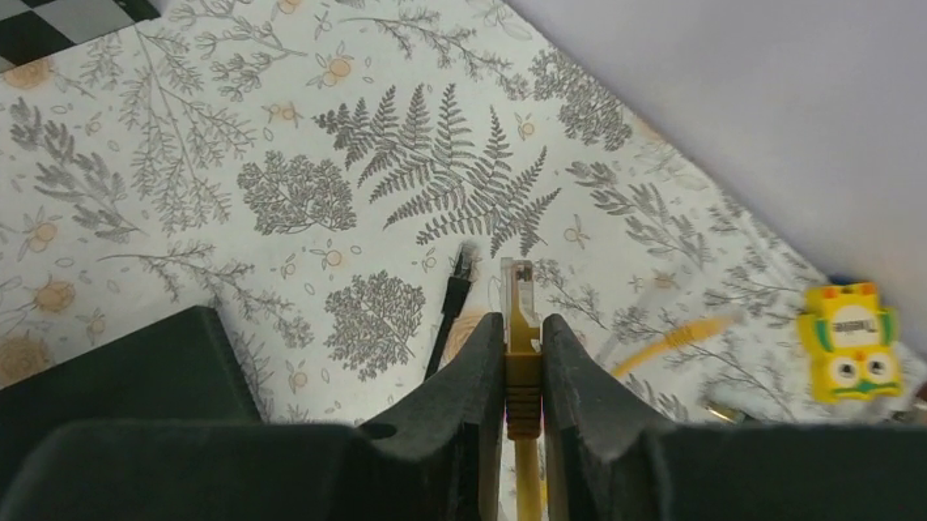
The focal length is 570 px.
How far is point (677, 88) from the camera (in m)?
0.328
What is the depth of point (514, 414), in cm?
12.6
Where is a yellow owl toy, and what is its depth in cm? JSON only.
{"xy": [846, 328], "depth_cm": 33.8}
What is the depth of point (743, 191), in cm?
36.4
